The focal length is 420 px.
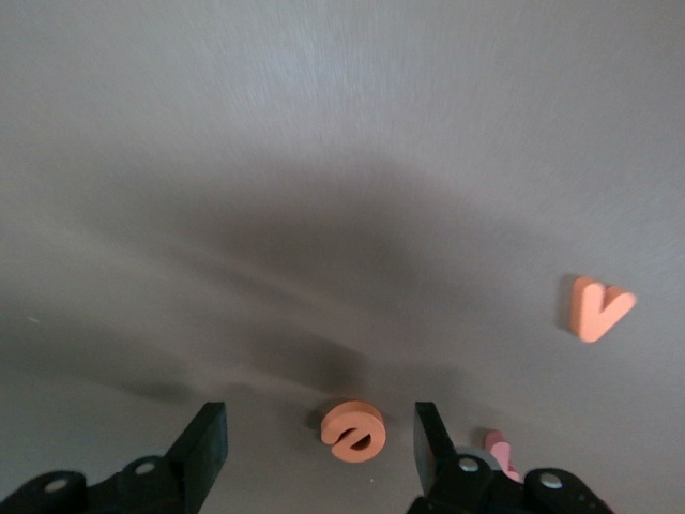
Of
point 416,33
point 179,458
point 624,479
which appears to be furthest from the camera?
point 624,479

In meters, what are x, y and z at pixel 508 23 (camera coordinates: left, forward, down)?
(-0.055, 0.139, -0.081)

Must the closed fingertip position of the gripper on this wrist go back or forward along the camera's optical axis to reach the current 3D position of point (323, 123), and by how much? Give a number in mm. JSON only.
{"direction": "back", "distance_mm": 19}

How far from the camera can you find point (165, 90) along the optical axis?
0.457 feet

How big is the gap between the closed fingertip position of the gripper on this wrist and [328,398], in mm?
12

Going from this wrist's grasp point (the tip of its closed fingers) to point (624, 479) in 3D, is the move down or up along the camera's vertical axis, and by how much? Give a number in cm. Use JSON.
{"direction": "down", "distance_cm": 4.1}

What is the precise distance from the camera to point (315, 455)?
0.183m

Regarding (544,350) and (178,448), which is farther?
(544,350)

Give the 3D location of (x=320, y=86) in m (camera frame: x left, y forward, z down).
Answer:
(0.009, 0.141, -0.060)

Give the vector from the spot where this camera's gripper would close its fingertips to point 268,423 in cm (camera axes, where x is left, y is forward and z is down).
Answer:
(2.3, 1.3, 0.7)

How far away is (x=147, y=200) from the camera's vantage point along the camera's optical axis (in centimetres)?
14.9

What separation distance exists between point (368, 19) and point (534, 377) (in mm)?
155

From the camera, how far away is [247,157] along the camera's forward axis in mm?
147

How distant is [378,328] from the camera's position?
16.8 cm

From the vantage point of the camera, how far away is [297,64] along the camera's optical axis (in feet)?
0.457

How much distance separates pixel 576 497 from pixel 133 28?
18.3 centimetres

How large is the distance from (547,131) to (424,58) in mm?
52

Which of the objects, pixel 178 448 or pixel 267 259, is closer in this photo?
pixel 178 448

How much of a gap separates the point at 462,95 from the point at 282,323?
0.108 m

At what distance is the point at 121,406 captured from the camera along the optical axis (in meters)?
0.171

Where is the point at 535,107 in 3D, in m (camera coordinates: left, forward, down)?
(-0.068, 0.147, -0.055)

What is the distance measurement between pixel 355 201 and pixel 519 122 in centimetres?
6.5

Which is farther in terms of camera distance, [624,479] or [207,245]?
[624,479]

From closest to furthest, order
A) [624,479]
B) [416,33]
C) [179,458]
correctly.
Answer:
[179,458] < [416,33] < [624,479]

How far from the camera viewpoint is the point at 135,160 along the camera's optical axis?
0.475ft

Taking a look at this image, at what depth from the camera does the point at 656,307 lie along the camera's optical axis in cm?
17.1

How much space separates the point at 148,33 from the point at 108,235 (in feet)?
0.232
